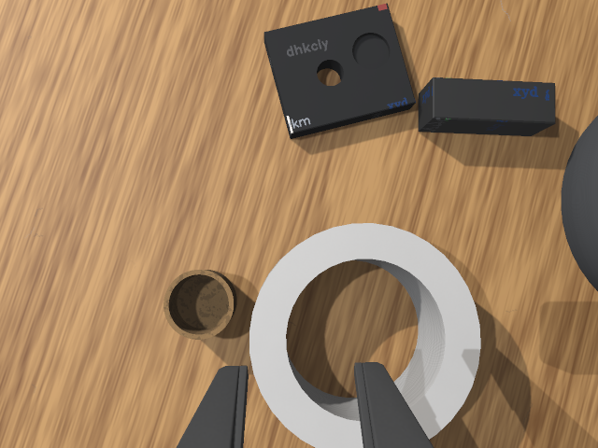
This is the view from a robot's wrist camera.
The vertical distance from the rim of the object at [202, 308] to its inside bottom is 25 mm.
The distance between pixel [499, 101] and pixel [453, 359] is 137 mm.
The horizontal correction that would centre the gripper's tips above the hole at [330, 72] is 135 mm.
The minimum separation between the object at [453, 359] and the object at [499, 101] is 64 mm.
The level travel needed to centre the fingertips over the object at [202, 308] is 43 mm.
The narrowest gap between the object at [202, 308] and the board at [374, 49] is 85 mm.
